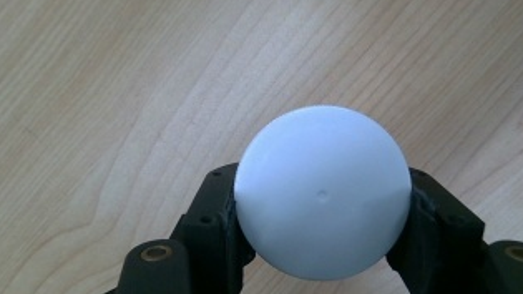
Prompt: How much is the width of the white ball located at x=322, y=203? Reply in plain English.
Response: I'd put it at 44 millimetres.

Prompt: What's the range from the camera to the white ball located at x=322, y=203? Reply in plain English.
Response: I'd say 87 millimetres.

